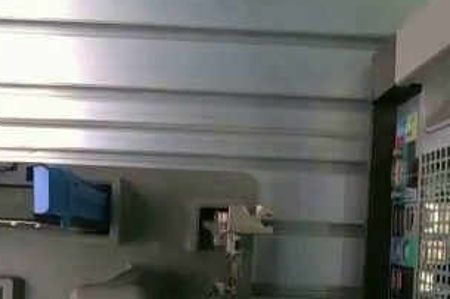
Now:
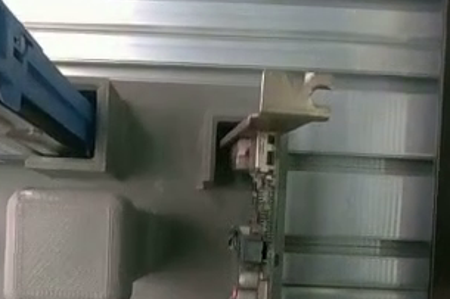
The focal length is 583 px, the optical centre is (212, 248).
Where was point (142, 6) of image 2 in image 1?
[139, 108]
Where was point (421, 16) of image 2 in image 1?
[354, 115]
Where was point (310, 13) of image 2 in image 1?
[271, 114]
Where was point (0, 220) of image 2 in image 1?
[35, 276]
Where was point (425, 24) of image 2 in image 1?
[358, 121]
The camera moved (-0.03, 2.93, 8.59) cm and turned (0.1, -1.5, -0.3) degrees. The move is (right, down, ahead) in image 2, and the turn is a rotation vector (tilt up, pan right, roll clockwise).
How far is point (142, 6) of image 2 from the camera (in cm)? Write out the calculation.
Match in image 1: (139, 108)
Lens distortion: small
Corrected for the turn = (139, 108) rotated by (-0.1, 1.5, 0.3) degrees = (155, 109)
Parallax in y = 109 - 6 = 103 px
Pixels from centre = 109 - 248 = -139 px
Depth = (focal length · move down - pixels from centre · move ahead) / parallax = (583 · 2.93 - (-139) · 8.59) / 103 = (1708.19 - (-1194.01)) / 103 = 2902.2 / 103 = 28.2 cm
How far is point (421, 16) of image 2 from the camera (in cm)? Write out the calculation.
Match in image 1: (354, 115)
Lens distortion: small
Corrected for the turn = (354, 115) rotated by (-0.1, 1.5, 0.3) degrees = (371, 116)
Parallax in y = 116 - 16 = 100 px
Pixels from centre = 116 - 248 = -132 px
Depth = (focal length · move down - pixels from centre · move ahead) / parallax = (583 · 2.93 - (-132) · 8.59) / 100 = (1708.19 - (-1133.88)) / 100 = 2842.07 / 100 = 28.4 cm
